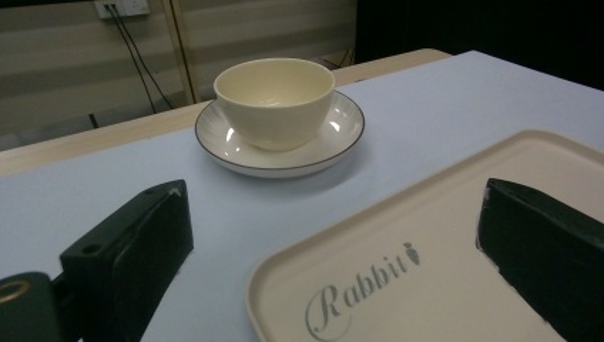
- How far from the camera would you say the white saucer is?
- Approximately 13.6 inches
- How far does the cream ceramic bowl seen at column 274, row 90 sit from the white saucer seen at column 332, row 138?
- Approximately 3.7 inches
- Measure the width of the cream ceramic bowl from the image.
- Approximately 4.2 inches
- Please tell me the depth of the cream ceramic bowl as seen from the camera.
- Approximately 14.5 inches
